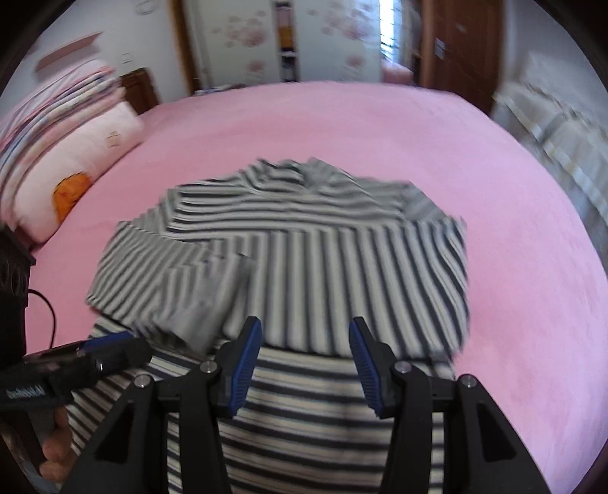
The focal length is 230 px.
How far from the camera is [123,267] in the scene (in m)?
0.255

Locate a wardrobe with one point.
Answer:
[285, 38]

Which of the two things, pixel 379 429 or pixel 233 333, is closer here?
pixel 379 429

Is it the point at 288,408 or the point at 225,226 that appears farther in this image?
the point at 225,226

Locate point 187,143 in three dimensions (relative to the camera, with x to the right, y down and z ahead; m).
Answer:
(-0.344, -0.341, 0.544)

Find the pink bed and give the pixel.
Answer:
(513, 227)

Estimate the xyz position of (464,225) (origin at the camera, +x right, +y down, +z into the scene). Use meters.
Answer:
(0.208, -0.048, 0.252)

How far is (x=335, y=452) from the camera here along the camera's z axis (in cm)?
12.6

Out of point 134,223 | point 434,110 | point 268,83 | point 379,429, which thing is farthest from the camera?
point 268,83

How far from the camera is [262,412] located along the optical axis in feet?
0.488

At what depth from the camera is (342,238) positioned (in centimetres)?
25.0

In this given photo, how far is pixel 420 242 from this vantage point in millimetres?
239

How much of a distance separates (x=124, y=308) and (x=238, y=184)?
0.242 meters

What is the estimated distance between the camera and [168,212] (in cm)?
31.7

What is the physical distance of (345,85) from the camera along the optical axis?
2.849 ft

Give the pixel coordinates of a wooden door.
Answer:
(456, 45)

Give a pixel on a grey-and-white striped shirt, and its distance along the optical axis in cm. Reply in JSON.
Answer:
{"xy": [304, 266], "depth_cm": 23.0}

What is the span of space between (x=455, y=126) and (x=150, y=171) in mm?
870

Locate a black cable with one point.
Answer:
(54, 322)

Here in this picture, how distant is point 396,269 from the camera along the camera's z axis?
22.0 centimetres

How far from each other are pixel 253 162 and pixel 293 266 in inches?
10.78

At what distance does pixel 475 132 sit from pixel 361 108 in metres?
0.370
